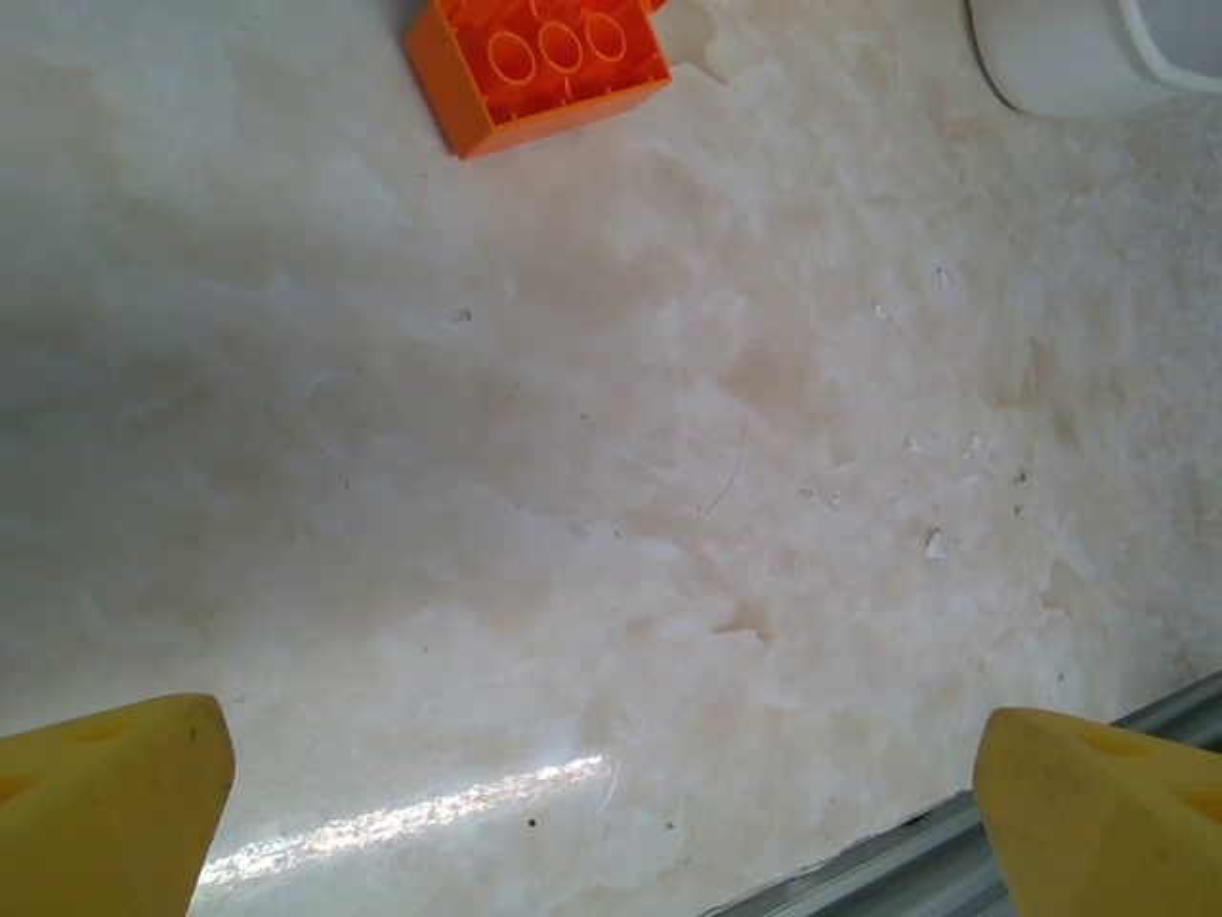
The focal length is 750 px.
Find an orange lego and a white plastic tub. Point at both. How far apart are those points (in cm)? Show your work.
Orange lego: at (510, 71), depth ≈ 18.4 cm
White plastic tub: at (1062, 58), depth ≈ 31.3 cm
Offset in the image plane ≈ 22.9 cm
Depth offset = 31.3 - 18.4 = 12.9 cm
Straight-line distance = √(offset in the image plane² + depth offset²) = √(22.9² + 12.9²) = 26.3 cm
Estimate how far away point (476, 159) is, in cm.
19.7
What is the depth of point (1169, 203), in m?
0.48
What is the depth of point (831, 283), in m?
0.28
